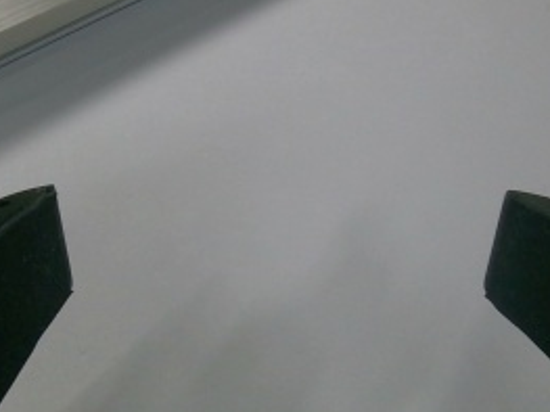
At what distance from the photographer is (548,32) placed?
0.23 m

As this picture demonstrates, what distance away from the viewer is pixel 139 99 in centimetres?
18.4

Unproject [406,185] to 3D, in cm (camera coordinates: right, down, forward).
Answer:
(4.8, -0.8, 17.1)

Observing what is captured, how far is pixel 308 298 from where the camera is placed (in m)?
0.14

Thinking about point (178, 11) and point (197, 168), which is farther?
point (178, 11)

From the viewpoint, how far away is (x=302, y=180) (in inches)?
6.61

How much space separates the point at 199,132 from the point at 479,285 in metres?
0.11

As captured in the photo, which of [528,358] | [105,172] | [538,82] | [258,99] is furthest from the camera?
[538,82]

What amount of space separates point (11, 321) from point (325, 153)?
0.419 ft

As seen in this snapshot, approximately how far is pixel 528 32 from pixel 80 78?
8.45 inches

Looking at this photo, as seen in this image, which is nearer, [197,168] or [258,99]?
[197,168]

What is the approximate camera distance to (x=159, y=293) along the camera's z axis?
0.451 feet

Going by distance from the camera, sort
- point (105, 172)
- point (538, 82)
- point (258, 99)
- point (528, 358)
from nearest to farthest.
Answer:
point (528, 358)
point (105, 172)
point (258, 99)
point (538, 82)

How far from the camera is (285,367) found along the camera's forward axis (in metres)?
0.13

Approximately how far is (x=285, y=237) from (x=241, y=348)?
0.133ft

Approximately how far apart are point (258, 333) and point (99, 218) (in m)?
0.07

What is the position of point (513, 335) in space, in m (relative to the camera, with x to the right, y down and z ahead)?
(0.072, 0.039, 0.141)

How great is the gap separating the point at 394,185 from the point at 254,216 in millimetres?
54

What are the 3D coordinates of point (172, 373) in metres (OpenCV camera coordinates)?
(-0.029, 0.047, 0.124)

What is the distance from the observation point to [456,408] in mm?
127

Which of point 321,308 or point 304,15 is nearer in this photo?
point 321,308

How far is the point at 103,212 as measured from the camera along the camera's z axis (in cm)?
15.2

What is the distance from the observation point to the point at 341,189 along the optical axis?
0.548ft
